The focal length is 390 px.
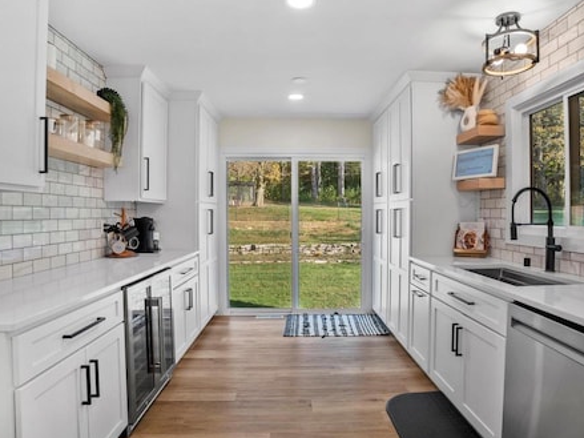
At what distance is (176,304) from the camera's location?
10.1 ft

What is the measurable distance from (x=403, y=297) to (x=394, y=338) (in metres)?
0.65

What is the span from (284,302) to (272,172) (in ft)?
5.38

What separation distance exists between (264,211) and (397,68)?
242 centimetres

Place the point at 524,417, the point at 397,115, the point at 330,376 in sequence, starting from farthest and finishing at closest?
the point at 397,115
the point at 330,376
the point at 524,417

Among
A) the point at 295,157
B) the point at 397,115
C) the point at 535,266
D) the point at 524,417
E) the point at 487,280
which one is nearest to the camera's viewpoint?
the point at 524,417

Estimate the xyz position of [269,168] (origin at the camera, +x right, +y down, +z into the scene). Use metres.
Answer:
(-0.28, -0.64, 4.86)

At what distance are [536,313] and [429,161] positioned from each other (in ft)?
5.99

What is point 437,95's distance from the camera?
10.5ft

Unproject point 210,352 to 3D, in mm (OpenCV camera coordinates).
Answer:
(-725, 1193, 3558)

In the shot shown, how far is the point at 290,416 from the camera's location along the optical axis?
8.13ft

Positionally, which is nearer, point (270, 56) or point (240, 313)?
point (270, 56)

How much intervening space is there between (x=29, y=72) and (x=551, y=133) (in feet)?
9.91

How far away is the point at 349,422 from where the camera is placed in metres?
2.40

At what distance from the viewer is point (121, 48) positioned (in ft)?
9.32

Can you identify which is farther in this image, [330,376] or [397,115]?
[397,115]

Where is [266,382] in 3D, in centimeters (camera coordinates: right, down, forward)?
(-18, 121, 293)

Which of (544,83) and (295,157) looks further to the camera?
(295,157)

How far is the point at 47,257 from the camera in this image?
2488 millimetres

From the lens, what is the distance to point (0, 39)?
1632 millimetres

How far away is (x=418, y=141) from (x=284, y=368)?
217 centimetres

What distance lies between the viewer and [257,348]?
3.65 m

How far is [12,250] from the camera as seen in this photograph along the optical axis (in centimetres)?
220
